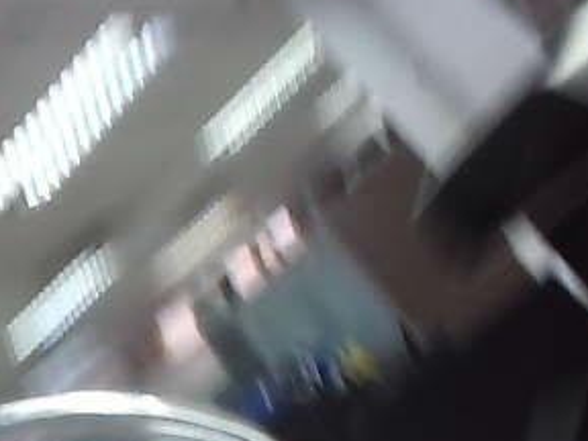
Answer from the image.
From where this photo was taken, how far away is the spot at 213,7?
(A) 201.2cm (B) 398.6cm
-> B
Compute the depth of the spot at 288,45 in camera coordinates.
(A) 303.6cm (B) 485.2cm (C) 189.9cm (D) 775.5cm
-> B
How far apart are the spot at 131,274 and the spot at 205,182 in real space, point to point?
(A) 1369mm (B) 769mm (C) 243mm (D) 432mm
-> B
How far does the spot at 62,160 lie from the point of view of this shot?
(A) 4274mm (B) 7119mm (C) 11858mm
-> A
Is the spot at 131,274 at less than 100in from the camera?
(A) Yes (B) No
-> B
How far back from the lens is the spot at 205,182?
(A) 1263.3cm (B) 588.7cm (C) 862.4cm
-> B
